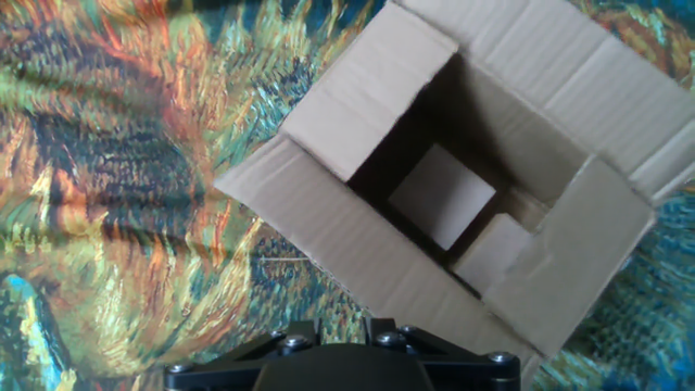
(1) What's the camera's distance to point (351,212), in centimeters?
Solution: 27.6
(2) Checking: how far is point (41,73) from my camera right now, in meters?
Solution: 0.459
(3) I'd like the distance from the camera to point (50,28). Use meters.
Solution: 0.463
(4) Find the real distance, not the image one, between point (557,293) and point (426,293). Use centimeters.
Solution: 7.2
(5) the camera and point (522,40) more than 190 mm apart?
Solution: Yes
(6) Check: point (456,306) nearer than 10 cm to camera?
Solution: No
